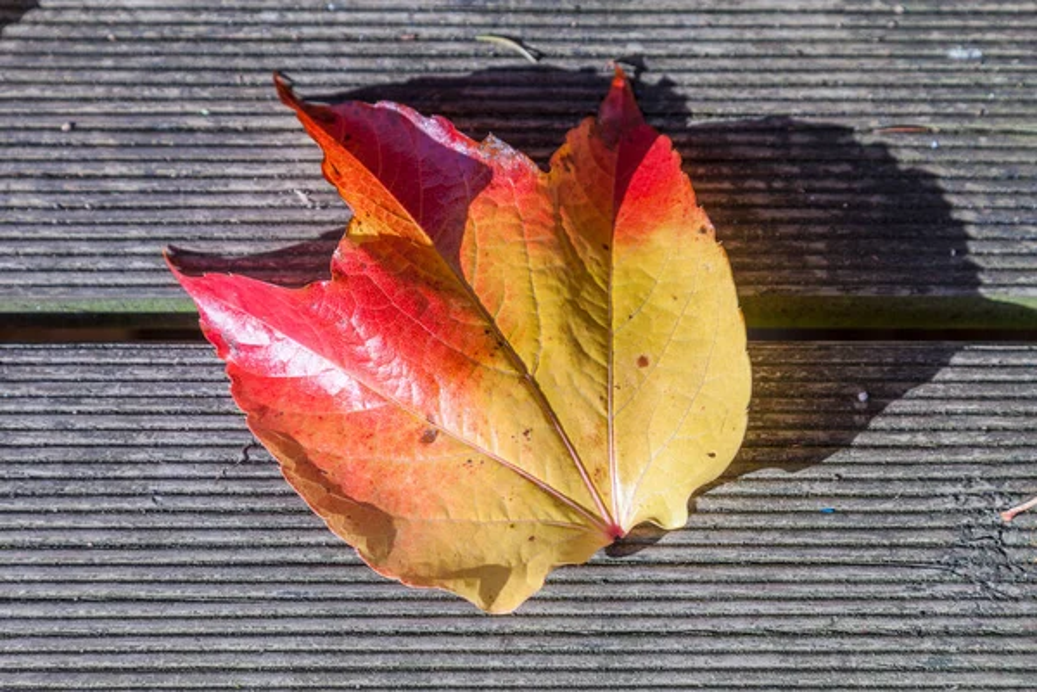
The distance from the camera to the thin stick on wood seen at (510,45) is 27.7 cm.
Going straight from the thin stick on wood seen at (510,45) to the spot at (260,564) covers 14.6 cm.
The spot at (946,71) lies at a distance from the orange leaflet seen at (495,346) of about 14.2 cm.
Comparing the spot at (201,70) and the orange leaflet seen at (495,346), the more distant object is the spot at (201,70).
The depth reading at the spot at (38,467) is 27.0 cm.
